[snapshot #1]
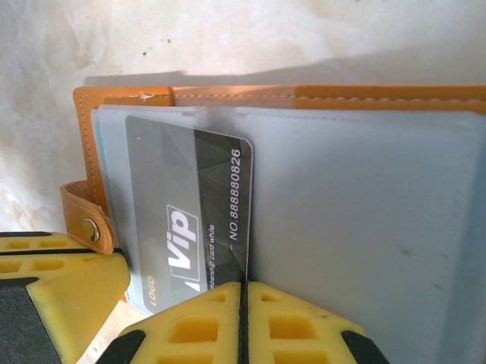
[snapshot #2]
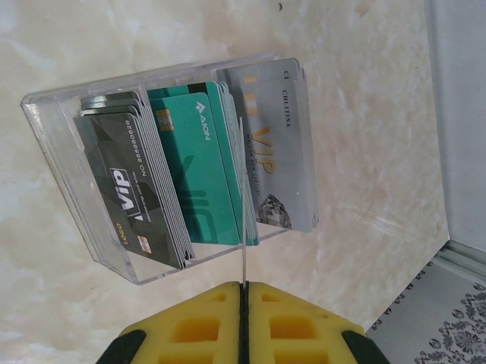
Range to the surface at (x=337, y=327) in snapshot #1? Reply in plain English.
6.5 cm, roughly.
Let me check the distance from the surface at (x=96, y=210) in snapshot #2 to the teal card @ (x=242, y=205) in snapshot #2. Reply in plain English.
roughly 9.5 cm
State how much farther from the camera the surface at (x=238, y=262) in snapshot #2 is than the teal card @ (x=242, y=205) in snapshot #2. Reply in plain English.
Something like 10.4 cm.
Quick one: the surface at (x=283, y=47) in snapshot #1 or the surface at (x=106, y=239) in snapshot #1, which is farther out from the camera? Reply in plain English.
The surface at (x=106, y=239) in snapshot #1 sits farther back.
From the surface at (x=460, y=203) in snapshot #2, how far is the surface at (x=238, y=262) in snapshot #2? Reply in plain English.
Around 38.1 cm.
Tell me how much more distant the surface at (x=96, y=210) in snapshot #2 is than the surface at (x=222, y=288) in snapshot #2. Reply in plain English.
It's 9.7 cm farther away.
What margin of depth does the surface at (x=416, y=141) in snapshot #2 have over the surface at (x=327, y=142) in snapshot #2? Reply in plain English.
Just about 7.2 cm.
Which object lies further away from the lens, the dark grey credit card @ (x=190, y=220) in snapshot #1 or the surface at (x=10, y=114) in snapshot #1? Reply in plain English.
The surface at (x=10, y=114) in snapshot #1 is deeper.
